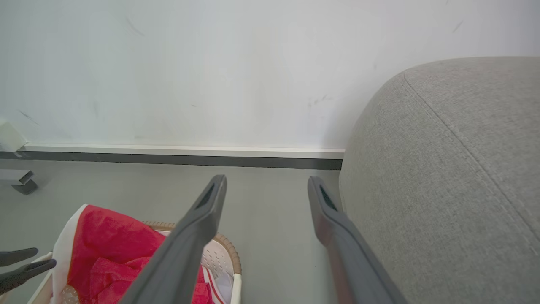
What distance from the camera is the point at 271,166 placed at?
23.56 inches

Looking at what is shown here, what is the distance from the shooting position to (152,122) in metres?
0.537

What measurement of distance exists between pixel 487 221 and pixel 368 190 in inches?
5.22

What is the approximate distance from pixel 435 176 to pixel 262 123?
39.6 centimetres

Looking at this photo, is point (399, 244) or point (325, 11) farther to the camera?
point (325, 11)

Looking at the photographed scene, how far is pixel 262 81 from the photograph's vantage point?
0.433 m

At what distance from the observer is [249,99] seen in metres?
0.464

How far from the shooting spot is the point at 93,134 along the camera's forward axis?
0.588 meters

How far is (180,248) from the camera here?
0.068 metres

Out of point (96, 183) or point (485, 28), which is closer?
point (485, 28)

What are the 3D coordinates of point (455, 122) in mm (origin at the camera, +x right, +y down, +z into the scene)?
(159, -39, 168)

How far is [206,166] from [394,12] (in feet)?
1.831

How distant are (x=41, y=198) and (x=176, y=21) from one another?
63.8 cm

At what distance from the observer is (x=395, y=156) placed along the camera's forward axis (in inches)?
8.17

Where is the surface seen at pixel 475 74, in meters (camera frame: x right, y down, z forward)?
(0.209, -0.094, 0.195)

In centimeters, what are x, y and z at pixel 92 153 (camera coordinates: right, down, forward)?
(-56.6, -4.4, 64.0)

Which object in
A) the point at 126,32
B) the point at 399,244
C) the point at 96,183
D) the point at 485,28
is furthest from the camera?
the point at 96,183

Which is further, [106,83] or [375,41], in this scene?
[106,83]

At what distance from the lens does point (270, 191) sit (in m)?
0.543

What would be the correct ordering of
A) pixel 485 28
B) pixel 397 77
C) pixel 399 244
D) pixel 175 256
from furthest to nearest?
pixel 485 28 > pixel 397 77 > pixel 399 244 > pixel 175 256

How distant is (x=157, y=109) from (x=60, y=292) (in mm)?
401

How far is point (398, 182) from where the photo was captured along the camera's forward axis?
19.4 cm

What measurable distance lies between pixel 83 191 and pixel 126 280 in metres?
0.430
